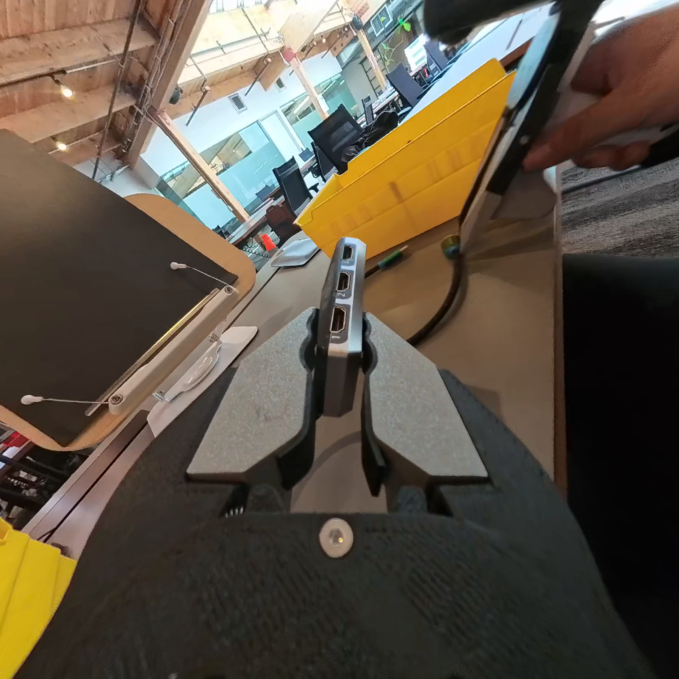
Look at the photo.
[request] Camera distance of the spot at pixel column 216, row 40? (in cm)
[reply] 482.4 cm
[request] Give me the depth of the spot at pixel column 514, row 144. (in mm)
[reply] 195 mm
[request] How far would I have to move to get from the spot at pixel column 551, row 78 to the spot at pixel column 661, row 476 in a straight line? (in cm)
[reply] 28.2 cm
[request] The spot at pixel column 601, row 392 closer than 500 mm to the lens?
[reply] Yep
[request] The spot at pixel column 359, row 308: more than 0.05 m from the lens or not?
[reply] Yep
